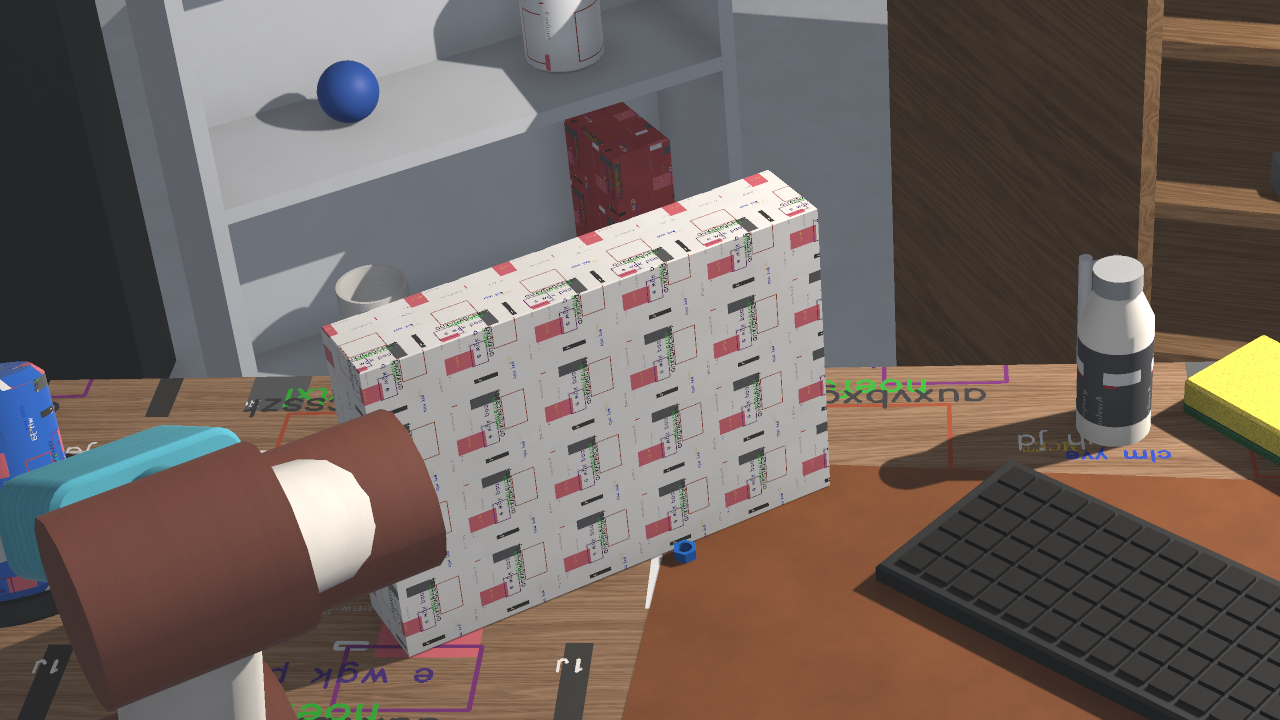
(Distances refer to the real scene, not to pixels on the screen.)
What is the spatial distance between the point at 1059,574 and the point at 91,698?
557 mm

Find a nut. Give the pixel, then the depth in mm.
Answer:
[682, 549], 1479 mm

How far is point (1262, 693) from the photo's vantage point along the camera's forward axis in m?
1.32

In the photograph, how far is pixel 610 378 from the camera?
1.39 m

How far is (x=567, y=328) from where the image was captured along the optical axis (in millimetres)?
1362

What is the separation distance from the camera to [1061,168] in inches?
81.09

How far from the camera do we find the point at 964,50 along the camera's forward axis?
2174 millimetres

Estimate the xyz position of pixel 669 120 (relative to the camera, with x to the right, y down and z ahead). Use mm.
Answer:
(30, -240, 2478)

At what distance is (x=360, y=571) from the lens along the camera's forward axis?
113.9cm

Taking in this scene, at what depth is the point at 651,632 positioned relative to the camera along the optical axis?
1423 mm

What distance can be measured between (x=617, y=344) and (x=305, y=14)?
977 mm

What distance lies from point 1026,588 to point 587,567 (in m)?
0.26

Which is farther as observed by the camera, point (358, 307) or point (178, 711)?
point (358, 307)

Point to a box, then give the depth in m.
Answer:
[599,399], 1.397 m

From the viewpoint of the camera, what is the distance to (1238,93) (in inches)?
98.50

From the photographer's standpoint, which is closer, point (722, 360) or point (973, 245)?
point (722, 360)

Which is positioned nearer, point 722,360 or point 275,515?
point 275,515

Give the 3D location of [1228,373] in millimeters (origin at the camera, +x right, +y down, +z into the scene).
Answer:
(366, 8, 1542)

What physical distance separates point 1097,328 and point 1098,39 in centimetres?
51.1
